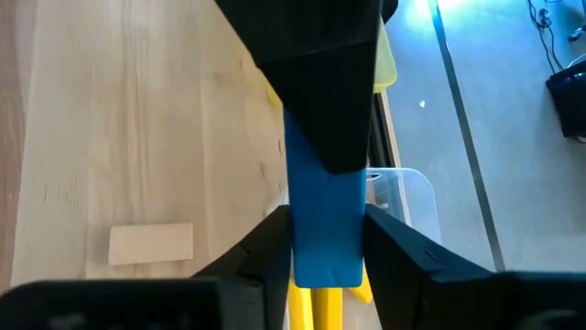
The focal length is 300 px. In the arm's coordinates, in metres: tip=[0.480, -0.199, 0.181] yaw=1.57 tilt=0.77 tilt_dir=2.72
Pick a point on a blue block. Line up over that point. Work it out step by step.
Blue block: pixel (326, 195)
Going straight down, the gripper lands at: (326, 216)
Gap right in the image: about -0.009 m
Gap up in the image: about 0.004 m
Image right, in the arm's axes = (cos(yaw), sin(yaw)) = (cos(1.57), sin(1.57)) = (0.001, 1.000)
Image up, in the arm's axes = (-sin(yaw), cos(yaw)) = (-1.000, 0.001)
Move = gap right * image right + gap up * image up = -0.009 * (0.001, 1.000) + 0.004 * (-1.000, 0.001) = (-0.004, -0.009) m
Target = tip + move = (0.480, -0.199) + (-0.004, -0.009) = (0.476, -0.208) m
Length of the move = sqrt((-0.004)^2 + (-0.009)^2) = 0.010 m
Lined up to begin with (within 0.02 m)? 0.010 < 0.02, so yes
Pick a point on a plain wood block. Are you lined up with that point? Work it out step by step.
Plain wood block: pixel (145, 243)
Going straight down, the gripper lands at: (326, 216)
Gap right in the image: about -0.074 m
Gap up in the image: about 0.000 m
Image right, in the arm's axes = (cos(yaw), sin(yaw)) = (cos(1.57), sin(1.57)) = (0.001, 1.000)
Image up, in the arm's axes = (-sin(yaw), cos(yaw)) = (-1.000, 0.001)
Move = gap right * image right + gap up * image up = -0.074 * (0.001, 1.000) + 0.000 * (-1.000, 0.001) = (0.000, -0.074) m
Target = tip + move = (0.480, -0.199) + (0.000, -0.074) = (0.480, -0.273) m
Length of the move = sqrt(0.000^2 + (-0.074)^2) = 0.074 m
Lined up (within 0.02 m)? 0.074 >= 0.02, so no
